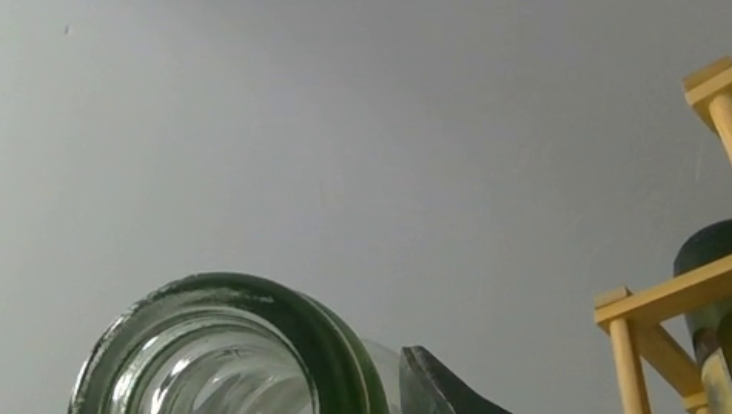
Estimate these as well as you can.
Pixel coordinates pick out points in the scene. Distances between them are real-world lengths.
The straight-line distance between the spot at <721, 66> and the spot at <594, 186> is 304 mm.
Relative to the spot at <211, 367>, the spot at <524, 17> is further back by 483 mm.
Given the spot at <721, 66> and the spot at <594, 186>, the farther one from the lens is the spot at <594, 186>.
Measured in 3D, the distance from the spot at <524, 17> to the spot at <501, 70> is 50 mm.
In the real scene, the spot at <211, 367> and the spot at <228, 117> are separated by 520 mm, point to point.
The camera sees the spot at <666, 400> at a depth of 577 mm.
